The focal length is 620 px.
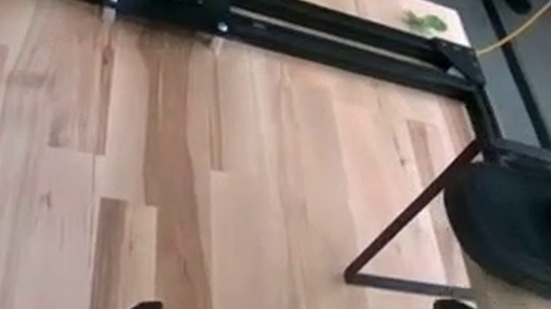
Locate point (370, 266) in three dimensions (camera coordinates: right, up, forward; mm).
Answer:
(82, -98, 530)

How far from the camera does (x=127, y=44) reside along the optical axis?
581 mm

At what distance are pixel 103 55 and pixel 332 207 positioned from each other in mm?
247

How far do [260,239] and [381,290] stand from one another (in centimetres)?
11.4

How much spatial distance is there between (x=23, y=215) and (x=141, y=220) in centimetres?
8.5

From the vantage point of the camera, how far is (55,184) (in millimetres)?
455

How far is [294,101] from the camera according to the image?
628mm

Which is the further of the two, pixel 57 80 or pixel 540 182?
pixel 57 80

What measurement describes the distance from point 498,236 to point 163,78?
342mm

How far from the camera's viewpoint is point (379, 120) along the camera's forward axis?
66.5 cm

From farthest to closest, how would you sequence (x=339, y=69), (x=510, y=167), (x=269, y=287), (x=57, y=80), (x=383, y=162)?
(x=339, y=69) > (x=383, y=162) > (x=57, y=80) > (x=269, y=287) > (x=510, y=167)

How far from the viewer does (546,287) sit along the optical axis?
351 mm

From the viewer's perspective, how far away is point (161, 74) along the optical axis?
0.57 m

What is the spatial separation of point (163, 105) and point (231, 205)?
0.11m

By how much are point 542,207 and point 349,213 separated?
0.677 feet

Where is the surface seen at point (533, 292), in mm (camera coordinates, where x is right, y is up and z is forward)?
(151, -82, 359)

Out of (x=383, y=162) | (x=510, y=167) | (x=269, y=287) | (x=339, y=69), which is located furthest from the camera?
(x=339, y=69)

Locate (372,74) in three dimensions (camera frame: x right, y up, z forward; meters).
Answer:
(0.107, 0.087, 0.706)

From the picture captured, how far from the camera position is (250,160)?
0.55 m

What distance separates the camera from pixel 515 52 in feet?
9.50

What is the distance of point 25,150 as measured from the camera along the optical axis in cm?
46.3

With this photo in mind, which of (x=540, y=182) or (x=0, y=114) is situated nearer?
(x=540, y=182)

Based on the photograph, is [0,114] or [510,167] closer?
[510,167]
